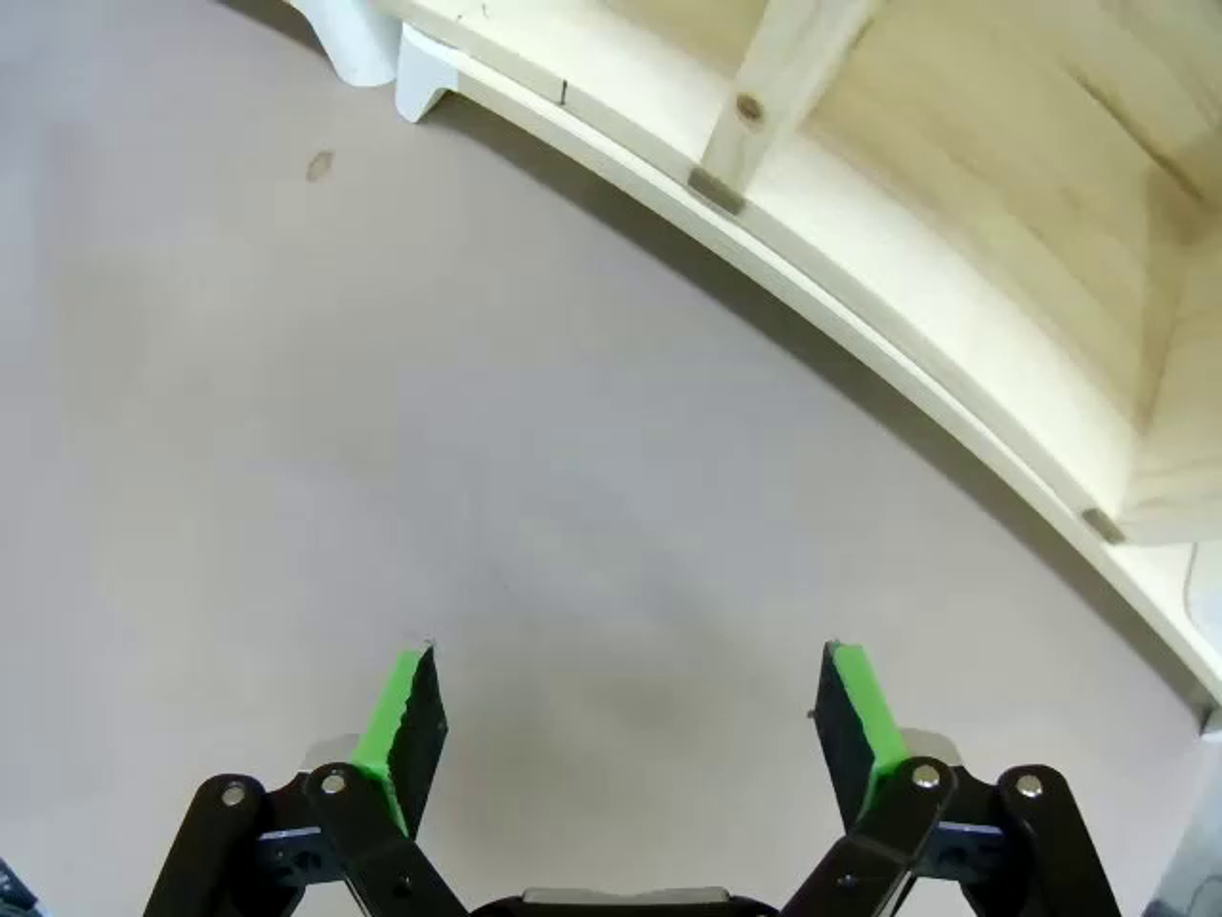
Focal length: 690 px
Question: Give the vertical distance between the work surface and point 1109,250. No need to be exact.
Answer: About 7 cm.

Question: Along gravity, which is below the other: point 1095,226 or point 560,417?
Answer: Point 560,417.

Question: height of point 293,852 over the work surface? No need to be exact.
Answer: About 15 cm.

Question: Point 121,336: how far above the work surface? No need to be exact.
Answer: About 0 cm.

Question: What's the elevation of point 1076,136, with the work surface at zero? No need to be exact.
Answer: About 7 cm.

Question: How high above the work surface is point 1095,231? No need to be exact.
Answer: About 7 cm.

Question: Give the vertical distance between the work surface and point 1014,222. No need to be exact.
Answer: About 7 cm.

